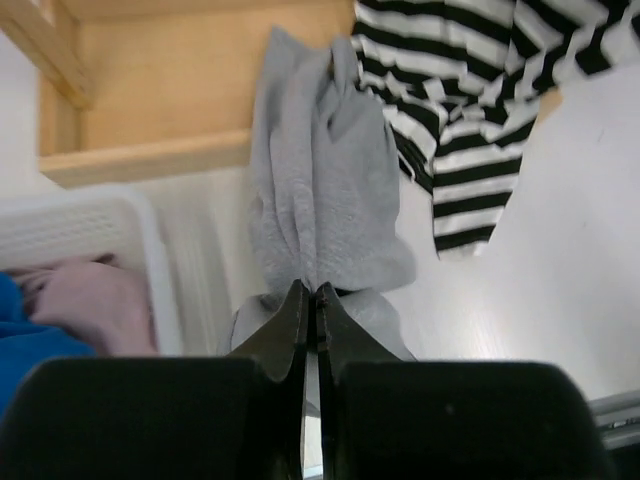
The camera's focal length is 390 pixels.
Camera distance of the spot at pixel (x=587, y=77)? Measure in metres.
Approximately 0.312 metres

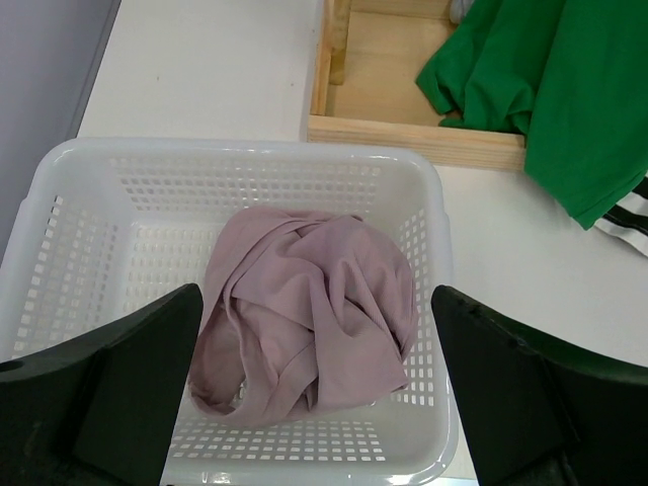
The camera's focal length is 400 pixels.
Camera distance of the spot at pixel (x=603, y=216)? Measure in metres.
Approximately 0.434 metres

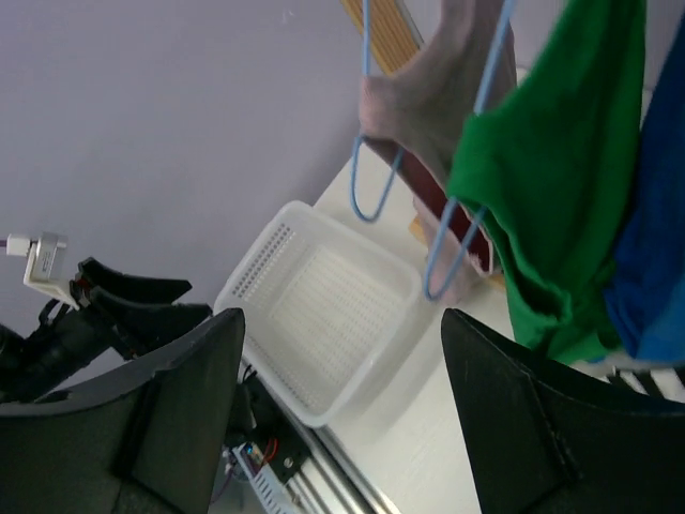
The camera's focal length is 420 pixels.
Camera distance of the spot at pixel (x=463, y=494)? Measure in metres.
Approximately 0.525 metres

